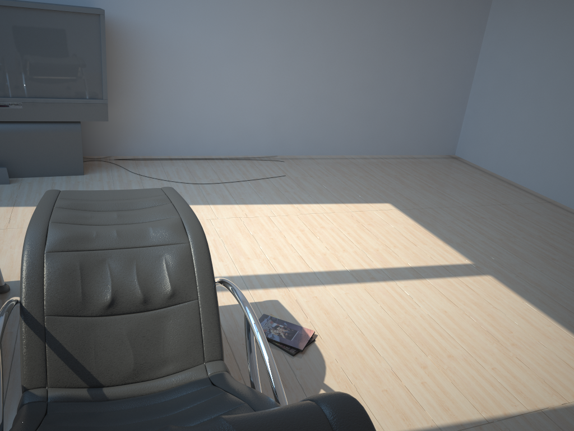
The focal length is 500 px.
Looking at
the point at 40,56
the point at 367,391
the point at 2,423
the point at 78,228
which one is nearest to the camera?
the point at 2,423

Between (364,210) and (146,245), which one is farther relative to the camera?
(364,210)

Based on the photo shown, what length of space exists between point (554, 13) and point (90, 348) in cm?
551

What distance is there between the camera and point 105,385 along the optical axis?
176cm

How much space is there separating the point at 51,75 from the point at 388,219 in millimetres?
3151

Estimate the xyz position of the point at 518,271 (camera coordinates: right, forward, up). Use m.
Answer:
(1.73, 3.71, -0.42)

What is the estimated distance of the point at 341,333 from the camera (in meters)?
2.75

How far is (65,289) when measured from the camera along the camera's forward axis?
1.84 meters

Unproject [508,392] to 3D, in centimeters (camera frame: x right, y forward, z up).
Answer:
(109, 245, -87)

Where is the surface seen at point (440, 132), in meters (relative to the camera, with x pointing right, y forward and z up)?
(2.00, 6.45, 1.08)

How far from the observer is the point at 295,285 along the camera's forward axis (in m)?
3.18

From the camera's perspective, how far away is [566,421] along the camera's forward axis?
2308 millimetres

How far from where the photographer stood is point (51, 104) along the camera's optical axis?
14.1 feet

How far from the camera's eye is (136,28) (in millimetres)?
4711

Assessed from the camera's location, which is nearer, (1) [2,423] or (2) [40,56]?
(1) [2,423]

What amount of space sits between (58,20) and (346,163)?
130 inches

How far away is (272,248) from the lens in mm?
3625

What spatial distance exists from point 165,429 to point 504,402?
6.71ft

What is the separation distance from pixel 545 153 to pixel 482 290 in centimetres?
272

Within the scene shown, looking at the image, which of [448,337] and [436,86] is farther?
[436,86]

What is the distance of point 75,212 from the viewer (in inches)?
85.9

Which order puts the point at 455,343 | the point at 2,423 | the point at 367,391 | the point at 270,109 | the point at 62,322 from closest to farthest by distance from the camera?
the point at 2,423 → the point at 62,322 → the point at 367,391 → the point at 455,343 → the point at 270,109

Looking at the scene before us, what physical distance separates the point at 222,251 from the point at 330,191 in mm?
1737
